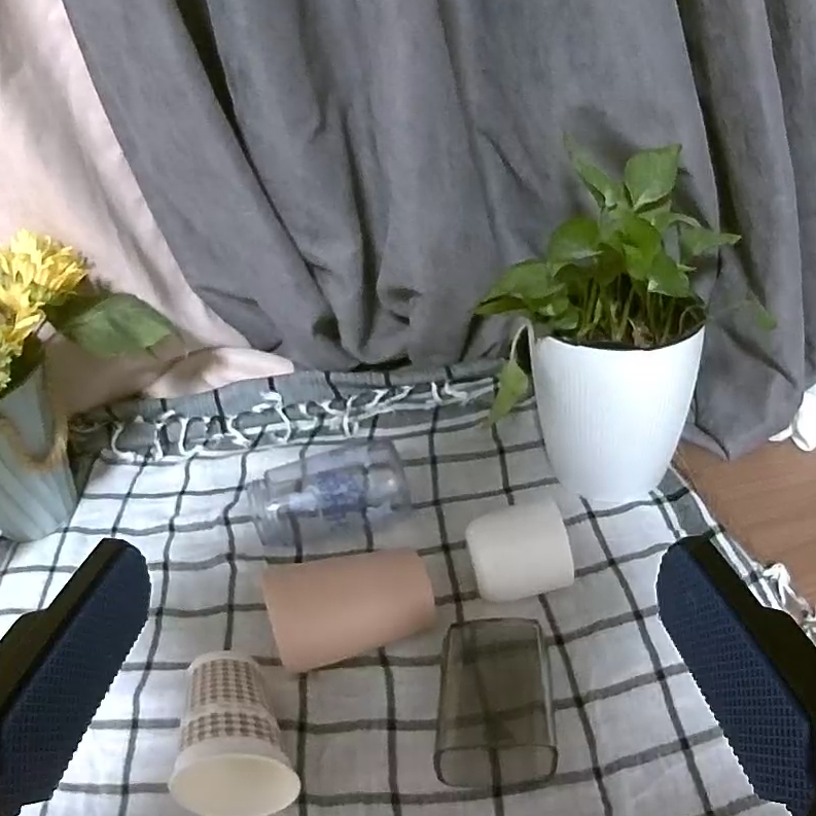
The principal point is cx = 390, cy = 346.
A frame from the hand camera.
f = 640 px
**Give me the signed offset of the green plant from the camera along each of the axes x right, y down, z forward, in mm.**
(155, 33, 444)

